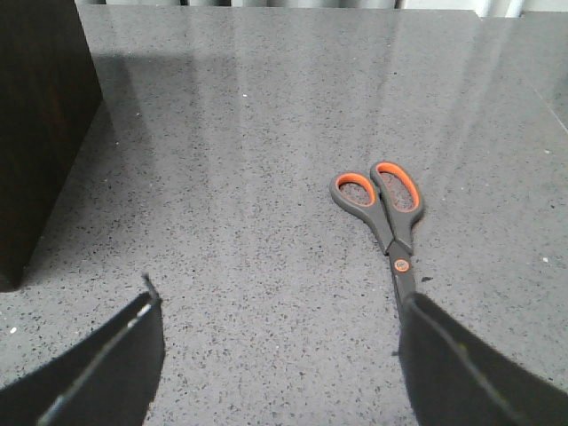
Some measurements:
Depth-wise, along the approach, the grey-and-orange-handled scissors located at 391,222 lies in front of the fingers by 23.0 centimeters.
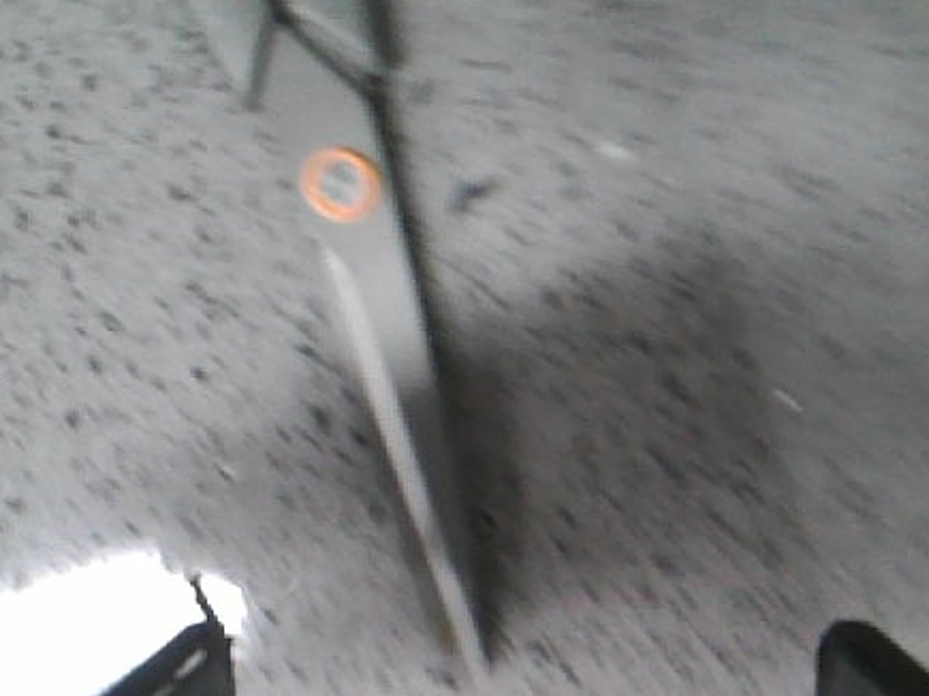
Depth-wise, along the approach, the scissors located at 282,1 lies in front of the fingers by 7.2 centimeters.
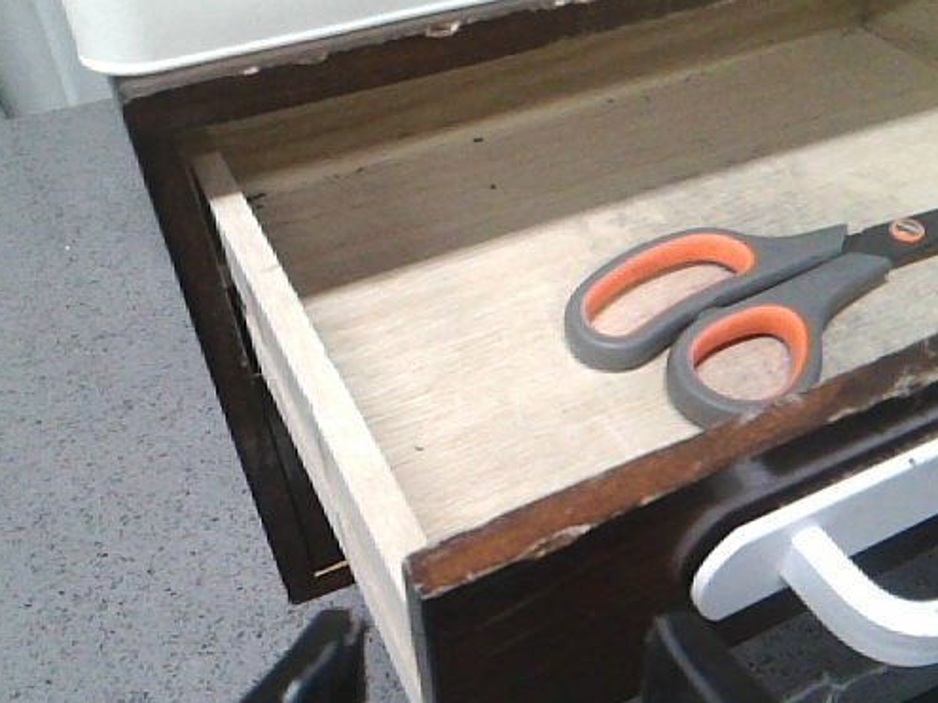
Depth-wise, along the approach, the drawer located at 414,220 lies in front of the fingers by 24.5 centimeters.
